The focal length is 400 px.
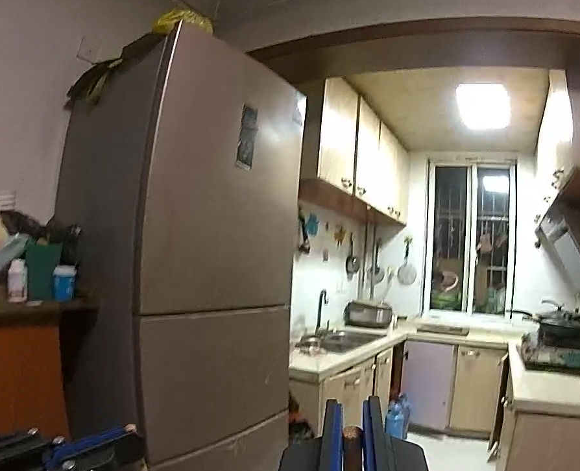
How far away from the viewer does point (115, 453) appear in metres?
0.178

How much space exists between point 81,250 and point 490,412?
2704 mm

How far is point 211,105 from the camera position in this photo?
94.6 cm

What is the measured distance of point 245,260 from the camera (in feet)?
3.477

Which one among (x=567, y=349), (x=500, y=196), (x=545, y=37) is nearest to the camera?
(x=545, y=37)

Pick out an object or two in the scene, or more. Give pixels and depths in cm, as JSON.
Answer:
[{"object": "tall brown refrigerator", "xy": [208, 251], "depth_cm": 95.1}]

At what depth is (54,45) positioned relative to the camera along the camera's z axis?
110.9 cm

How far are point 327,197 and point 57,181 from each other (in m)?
1.560

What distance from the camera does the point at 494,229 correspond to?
3.093m

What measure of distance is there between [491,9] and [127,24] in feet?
4.434

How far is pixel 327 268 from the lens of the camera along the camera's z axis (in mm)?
2867

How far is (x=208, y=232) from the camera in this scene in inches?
37.53

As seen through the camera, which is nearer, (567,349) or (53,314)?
(53,314)

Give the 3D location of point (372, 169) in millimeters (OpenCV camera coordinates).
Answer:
(521, -433, 2528)

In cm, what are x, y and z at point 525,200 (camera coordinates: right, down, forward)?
(193.3, -36.3, 291.9)

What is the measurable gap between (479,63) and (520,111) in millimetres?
1118

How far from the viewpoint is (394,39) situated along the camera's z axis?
51.57 inches

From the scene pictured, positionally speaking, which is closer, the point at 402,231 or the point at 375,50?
the point at 375,50
